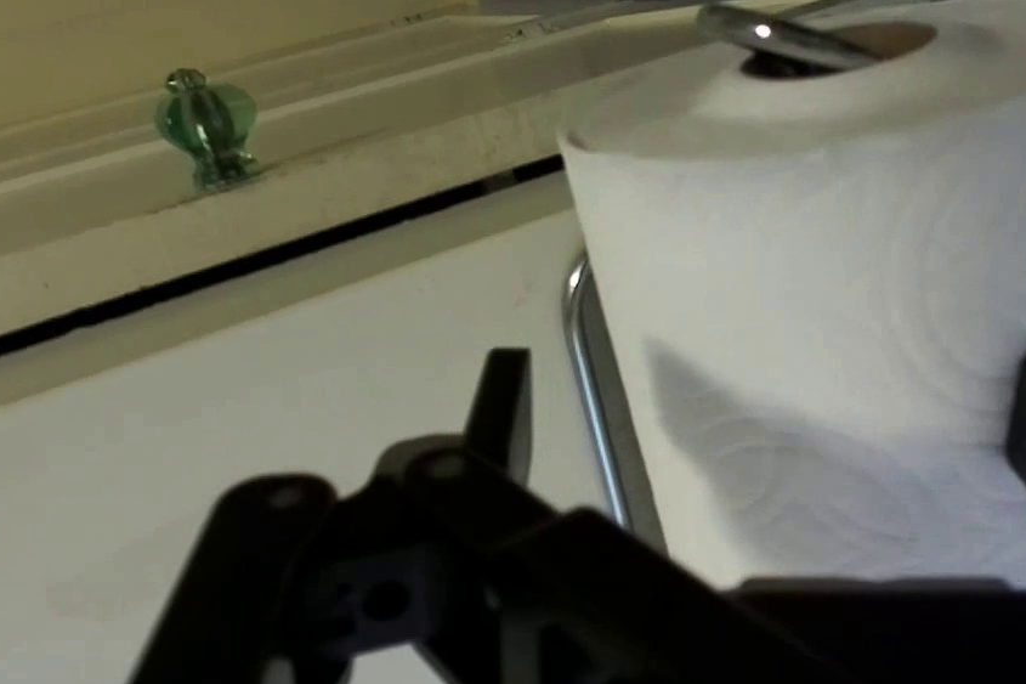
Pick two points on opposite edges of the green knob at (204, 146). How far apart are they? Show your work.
Actual size ≈ 3.3 cm
Opposite edges: (203, 190), (206, 83)
Size in the image = √((206 - 203)² + (190 - 83)²) = 107 px
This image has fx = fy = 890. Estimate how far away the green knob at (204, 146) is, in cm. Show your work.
Depth = focal length · actual size / size in the image = 890 · 3.3 / 107 = 27.4 cm
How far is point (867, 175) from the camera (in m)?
0.145
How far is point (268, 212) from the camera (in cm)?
27.5
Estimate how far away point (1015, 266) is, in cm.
14.9
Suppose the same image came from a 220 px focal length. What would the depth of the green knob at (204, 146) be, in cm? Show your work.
Depth = focal length · actual size / size in the image = 220 · 3.3 / 107 = 6.8 cm
